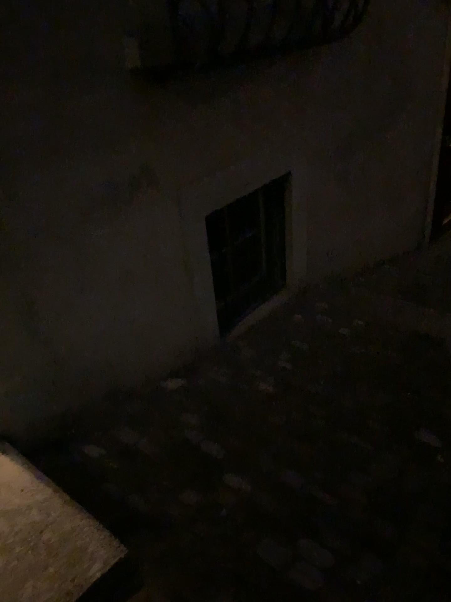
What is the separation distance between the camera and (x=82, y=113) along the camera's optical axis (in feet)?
5.38

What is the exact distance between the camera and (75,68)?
158 centimetres

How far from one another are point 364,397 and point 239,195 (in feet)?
3.75

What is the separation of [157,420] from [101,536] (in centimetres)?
67

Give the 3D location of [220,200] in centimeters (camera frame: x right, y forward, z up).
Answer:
(-2, 239, 45)

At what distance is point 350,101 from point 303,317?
1.37m

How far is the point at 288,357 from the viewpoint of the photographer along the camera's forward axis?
2.54m

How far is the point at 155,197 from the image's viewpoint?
2.02 meters

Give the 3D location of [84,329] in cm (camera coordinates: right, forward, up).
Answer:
(-53, 188, -13)

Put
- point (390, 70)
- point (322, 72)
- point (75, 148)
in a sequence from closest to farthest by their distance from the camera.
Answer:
point (75, 148), point (322, 72), point (390, 70)

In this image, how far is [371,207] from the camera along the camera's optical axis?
3691mm

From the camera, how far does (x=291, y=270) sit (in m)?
3.16

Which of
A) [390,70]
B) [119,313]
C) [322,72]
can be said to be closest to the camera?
[119,313]

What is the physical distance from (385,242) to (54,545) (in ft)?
11.1

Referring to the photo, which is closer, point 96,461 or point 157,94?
point 96,461

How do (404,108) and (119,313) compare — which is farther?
(404,108)

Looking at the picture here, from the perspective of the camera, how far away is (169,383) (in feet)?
7.43

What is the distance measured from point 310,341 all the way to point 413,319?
698 mm

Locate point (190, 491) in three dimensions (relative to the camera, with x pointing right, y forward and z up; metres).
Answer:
(-0.11, 1.65, -0.65)

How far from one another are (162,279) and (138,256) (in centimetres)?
19

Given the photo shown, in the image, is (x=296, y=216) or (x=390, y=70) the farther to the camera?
(x=390, y=70)

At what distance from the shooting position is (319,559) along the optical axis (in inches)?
56.3

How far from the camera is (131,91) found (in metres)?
1.78
